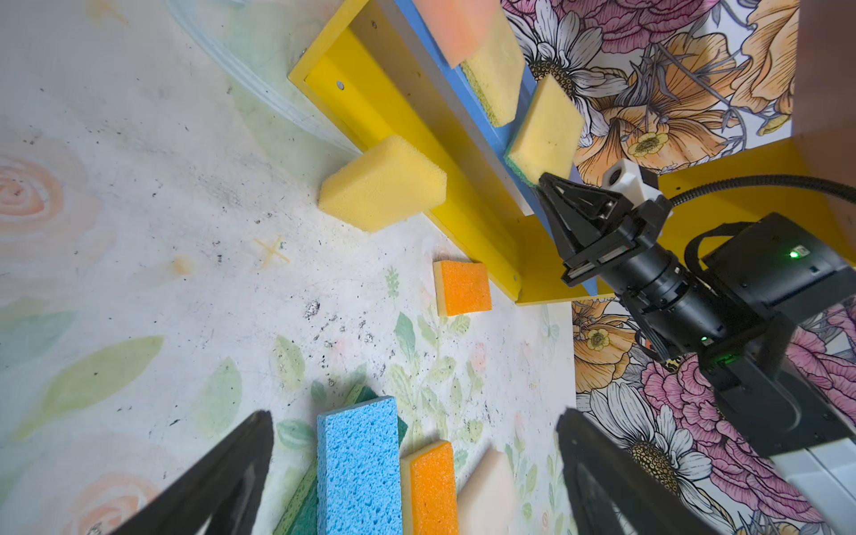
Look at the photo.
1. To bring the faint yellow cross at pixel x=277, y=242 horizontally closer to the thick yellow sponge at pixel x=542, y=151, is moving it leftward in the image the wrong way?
yes
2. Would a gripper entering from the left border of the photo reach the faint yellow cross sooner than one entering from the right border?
yes
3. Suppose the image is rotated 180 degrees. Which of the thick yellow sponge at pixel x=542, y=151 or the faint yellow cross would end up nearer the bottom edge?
the thick yellow sponge
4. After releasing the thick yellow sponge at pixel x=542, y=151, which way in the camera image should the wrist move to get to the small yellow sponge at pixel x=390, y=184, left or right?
left
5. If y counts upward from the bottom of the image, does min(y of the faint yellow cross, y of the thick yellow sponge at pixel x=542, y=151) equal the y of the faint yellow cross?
yes
